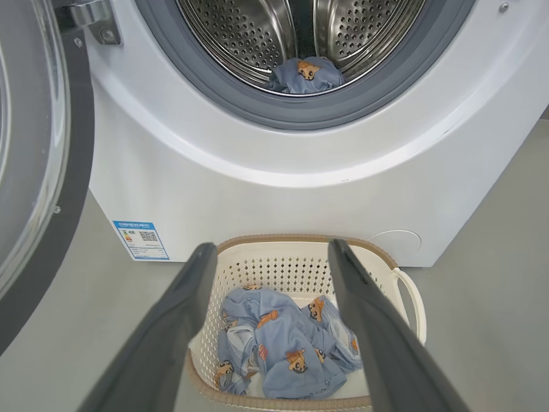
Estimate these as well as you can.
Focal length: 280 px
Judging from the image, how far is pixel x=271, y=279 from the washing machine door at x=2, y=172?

374 mm

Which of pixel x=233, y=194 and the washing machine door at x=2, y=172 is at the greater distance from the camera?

Pixel x=233, y=194

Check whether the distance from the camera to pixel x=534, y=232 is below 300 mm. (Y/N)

N

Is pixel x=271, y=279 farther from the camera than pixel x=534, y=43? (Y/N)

Y

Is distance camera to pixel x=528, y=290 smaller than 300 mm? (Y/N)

N

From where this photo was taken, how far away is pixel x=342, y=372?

398 mm

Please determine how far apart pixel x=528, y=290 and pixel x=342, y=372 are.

411 mm

